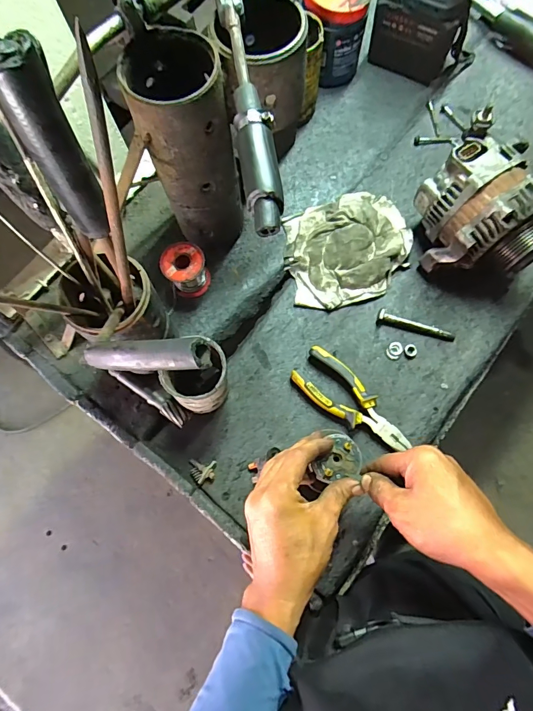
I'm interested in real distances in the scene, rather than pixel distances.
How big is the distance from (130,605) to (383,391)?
111.7cm

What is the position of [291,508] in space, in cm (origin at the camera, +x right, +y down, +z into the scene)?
(2.1, 13.3, 34.4)

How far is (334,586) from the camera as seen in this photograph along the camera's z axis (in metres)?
0.443

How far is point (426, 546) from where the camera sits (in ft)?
1.017

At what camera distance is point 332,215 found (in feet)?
1.826

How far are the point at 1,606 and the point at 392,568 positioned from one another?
4.221ft

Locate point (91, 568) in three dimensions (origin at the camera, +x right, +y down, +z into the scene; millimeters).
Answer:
(-544, 660, 1236)

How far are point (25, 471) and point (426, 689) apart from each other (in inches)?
55.41

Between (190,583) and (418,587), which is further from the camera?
(190,583)

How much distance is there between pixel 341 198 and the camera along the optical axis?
0.565 m

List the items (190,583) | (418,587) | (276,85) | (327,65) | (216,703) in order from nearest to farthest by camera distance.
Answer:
(216,703)
(276,85)
(418,587)
(327,65)
(190,583)

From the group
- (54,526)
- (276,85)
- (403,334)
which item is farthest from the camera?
(54,526)

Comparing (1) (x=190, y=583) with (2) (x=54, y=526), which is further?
(2) (x=54, y=526)

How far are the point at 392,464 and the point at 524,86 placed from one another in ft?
2.127

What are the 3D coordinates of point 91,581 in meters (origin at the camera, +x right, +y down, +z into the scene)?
(-0.537, 0.694, 1.224)

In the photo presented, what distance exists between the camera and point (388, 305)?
0.541 m

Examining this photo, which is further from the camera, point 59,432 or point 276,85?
point 59,432

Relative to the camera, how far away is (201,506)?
1.525ft

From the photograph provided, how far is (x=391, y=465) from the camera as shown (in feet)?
1.216

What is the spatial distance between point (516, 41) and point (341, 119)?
308 millimetres

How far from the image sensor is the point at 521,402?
135.8 cm

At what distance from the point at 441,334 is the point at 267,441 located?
0.264 meters

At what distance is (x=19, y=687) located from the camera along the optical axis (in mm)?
1171
